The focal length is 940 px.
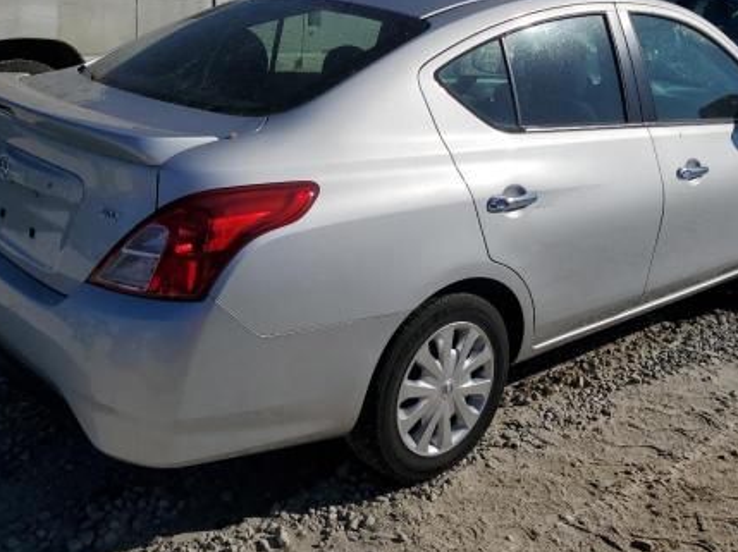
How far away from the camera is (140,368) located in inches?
94.2

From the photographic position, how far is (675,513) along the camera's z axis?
297 cm

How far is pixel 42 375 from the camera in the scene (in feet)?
8.73

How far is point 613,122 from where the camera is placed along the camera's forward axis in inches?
137

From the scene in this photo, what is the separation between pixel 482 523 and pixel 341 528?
426 mm

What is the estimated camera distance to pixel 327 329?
101 inches

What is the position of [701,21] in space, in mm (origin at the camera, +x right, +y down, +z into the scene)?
(1463, -1122, 4052)

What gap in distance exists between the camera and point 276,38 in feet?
11.0

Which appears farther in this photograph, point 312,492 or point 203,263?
point 312,492

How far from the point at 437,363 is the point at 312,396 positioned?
47 centimetres

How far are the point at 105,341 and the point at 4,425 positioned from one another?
1.10 metres

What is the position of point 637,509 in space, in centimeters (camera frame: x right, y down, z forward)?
(85, 74, 298)

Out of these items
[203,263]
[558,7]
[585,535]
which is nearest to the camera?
[203,263]

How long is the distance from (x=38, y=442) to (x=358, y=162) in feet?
4.83

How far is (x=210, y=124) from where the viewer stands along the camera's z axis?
8.77ft

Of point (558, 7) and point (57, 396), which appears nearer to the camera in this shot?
point (57, 396)

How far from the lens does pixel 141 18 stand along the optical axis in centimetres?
652

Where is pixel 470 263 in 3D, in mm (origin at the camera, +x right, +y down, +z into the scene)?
(307, -37, 2845)

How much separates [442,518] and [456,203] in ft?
3.15

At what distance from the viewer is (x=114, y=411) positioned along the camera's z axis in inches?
97.1

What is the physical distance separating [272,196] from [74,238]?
549 millimetres

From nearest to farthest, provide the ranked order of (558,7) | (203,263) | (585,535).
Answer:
(203,263), (585,535), (558,7)

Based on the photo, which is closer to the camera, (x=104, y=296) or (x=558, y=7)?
(x=104, y=296)
